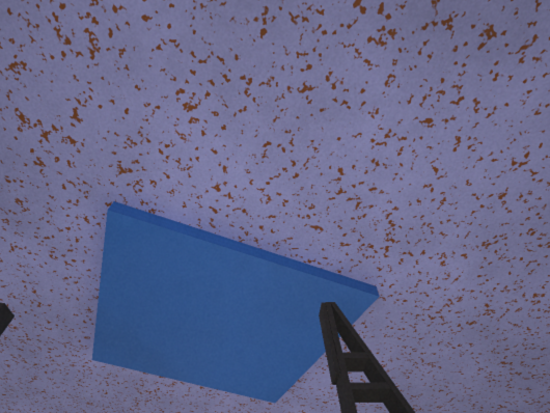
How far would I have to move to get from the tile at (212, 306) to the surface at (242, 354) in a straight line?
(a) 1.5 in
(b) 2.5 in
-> a
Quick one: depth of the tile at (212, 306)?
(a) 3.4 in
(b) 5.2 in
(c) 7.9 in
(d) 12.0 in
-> b
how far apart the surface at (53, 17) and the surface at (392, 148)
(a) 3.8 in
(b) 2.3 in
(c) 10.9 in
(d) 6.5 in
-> a
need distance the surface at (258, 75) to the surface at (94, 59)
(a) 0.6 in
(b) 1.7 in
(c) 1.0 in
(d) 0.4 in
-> b
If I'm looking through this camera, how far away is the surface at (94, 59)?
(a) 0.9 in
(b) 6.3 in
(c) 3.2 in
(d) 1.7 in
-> c
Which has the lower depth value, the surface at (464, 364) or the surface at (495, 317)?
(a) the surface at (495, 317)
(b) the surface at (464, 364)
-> a
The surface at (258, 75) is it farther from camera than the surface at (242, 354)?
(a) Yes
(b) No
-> b
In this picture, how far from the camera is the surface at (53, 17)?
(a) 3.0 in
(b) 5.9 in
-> a
